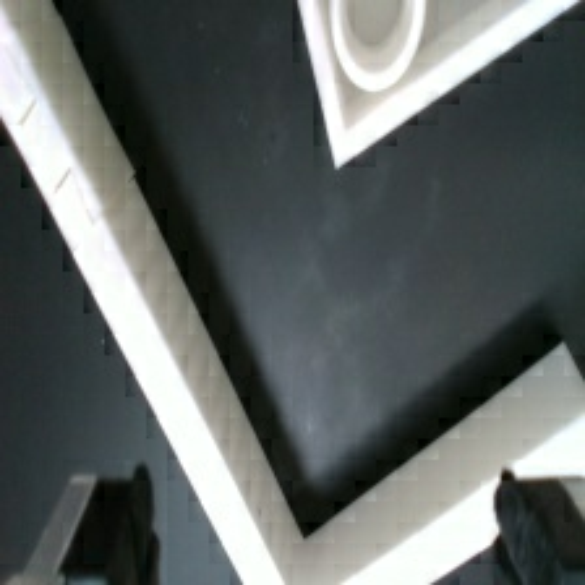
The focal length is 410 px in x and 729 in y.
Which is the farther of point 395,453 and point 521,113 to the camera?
point 395,453

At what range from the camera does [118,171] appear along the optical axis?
0.615 feet

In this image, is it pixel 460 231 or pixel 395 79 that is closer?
pixel 395 79

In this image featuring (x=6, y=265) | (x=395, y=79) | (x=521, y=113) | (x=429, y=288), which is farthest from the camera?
(x=6, y=265)

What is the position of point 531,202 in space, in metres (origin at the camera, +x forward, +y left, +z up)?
(0.182, -0.103, 0.021)

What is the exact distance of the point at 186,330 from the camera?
19.4 cm

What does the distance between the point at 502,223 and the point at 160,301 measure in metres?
0.155

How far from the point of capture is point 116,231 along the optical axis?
17.8cm

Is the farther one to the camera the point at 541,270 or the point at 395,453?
the point at 395,453

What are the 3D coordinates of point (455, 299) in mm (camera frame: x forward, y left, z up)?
(197, -76, -3)

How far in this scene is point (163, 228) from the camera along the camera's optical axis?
0.670 ft

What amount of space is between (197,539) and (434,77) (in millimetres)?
200

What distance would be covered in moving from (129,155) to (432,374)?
0.160 metres

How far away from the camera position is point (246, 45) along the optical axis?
0.586ft

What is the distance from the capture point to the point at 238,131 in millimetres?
188

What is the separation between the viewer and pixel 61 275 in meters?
0.219

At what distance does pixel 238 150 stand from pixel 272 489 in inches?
4.05

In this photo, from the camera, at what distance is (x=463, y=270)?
0.193 metres

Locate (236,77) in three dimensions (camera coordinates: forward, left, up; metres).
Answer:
(0.182, 0.027, 0.052)

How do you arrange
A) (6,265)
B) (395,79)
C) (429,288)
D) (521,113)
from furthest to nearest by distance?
(6,265) → (429,288) → (521,113) → (395,79)

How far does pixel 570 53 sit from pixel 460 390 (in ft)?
0.316

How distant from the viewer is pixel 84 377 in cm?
23.4

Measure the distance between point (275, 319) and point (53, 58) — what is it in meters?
0.117
